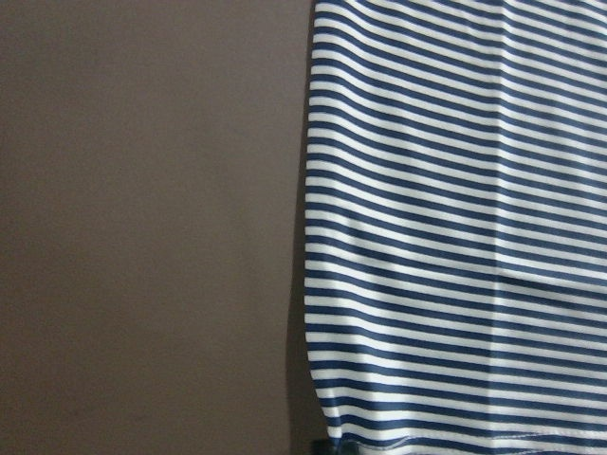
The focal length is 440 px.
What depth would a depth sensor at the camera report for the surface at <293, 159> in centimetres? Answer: Maybe 17.0 cm.
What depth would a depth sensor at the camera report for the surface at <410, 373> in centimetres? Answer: Maybe 17.2 cm.
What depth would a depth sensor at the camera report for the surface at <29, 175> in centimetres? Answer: Maybe 15.1 cm.
